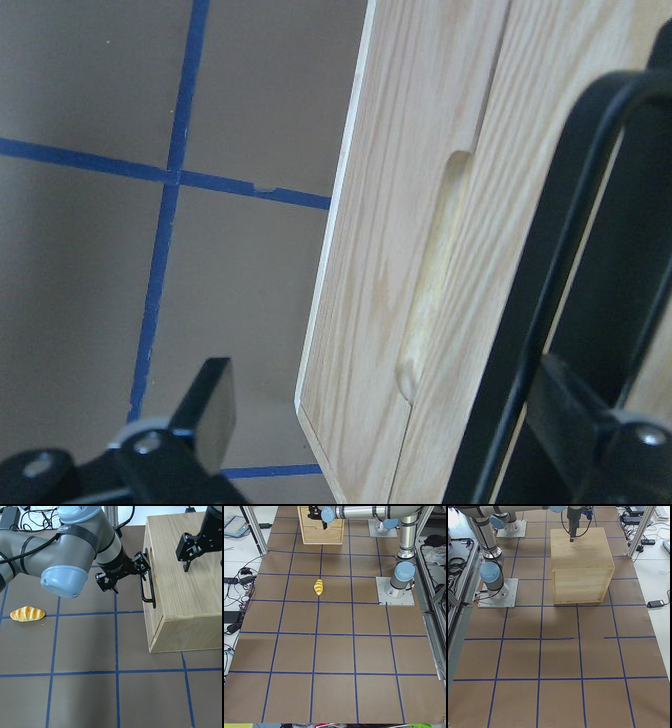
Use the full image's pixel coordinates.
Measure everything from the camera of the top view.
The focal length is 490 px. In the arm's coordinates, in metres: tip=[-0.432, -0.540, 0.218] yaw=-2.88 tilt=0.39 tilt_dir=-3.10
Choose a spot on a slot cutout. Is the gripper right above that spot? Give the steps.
Slot cutout: pixel (430, 273)
Going straight down, the gripper lands at: (255, 225)
Offset right in the image ≈ 0.057 m
Offset up in the image ≈ 0.003 m
Image right, in the arm's axes = (cos(yaw), sin(yaw)) = (cos(-2.88), sin(-2.88)) = (-0.966, -0.259)
Image up, in the arm's axes = (-sin(yaw), cos(yaw)) = (0.259, -0.966)
Move = offset right · image right + offset up · image up = 0.057 · (-0.966, -0.259) + 0.003 · (0.259, -0.966) = (-0.054, -0.018) m
New position = tip + move = (-0.432, -0.540) + (-0.054, -0.018) = (-0.486, -0.558) m
Length of the move = √((-0.054)² + (-0.018)²) = 0.057 m
Lined up (within 0.02 m)? 0.057 ≥ 0.02, so no
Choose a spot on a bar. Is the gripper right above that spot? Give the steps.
Bar: pixel (525, 315)
Going straight down, the gripper lands at: (255, 225)
Offset right in the image ≈ 0.025 m
Offset up in the image ≈ 0.029 m (measured parallel to the ground, though from here the point appears below the landing spot)
Image right, in the arm's axes = (cos(yaw), sin(yaw)) = (cos(-2.88), sin(-2.88)) = (-0.966, -0.259)
Image up, in the arm's axes = (-sin(yaw), cos(yaw)) = (0.259, -0.966)
Move = offset right · image right + offset up · image up = 0.025 · (-0.966, -0.259) + 0.029 · (0.259, -0.966) = (-0.017, -0.034) m
New position = tip + move = (-0.432, -0.540) + (-0.017, -0.034) = (-0.449, -0.574) m
Length of the move = √((-0.017)² + (-0.034)²) = 0.038 m
Lined up (within 0.02 m)? 0.038 ≥ 0.02, so no
